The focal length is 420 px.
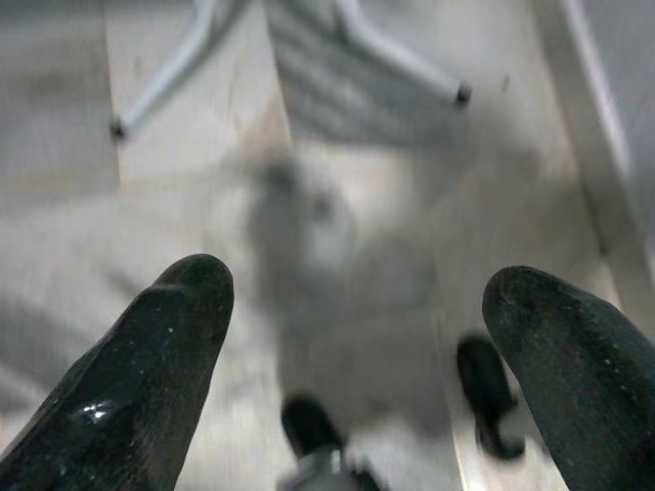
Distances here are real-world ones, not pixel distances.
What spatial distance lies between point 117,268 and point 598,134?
831mm

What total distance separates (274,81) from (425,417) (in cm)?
59.3

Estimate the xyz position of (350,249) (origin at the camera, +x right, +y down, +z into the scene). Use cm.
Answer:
(2.7, 0.5, 66.1)

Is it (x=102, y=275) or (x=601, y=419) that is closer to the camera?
(x=601, y=419)

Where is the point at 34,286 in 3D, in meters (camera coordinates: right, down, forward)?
(-0.468, 0.064, 0.644)

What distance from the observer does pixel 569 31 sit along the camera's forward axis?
743 mm

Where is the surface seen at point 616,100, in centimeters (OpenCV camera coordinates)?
(45.5, -23.4, 66.4)

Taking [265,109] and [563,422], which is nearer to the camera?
[563,422]

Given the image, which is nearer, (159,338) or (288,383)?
(159,338)

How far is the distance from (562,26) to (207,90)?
0.65 m

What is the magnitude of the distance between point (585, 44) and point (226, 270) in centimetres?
84.0

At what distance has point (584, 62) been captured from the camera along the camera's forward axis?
0.72m

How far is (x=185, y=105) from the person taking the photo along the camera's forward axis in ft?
2.28

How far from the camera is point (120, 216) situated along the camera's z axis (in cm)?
66.4

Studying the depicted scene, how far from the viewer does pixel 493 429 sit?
53.2 centimetres

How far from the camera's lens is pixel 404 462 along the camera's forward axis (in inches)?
23.56

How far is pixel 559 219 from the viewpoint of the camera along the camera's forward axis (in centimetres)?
69.4

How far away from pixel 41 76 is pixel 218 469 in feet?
2.43

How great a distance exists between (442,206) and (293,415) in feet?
1.31

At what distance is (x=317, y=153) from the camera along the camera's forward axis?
69.1 centimetres

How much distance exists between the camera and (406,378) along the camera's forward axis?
621 millimetres
